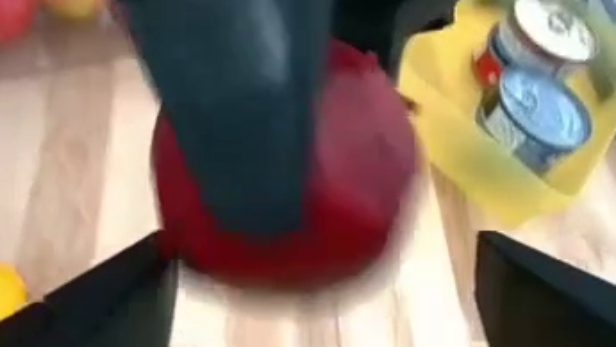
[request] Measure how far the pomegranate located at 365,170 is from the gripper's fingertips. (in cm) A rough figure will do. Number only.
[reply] 3
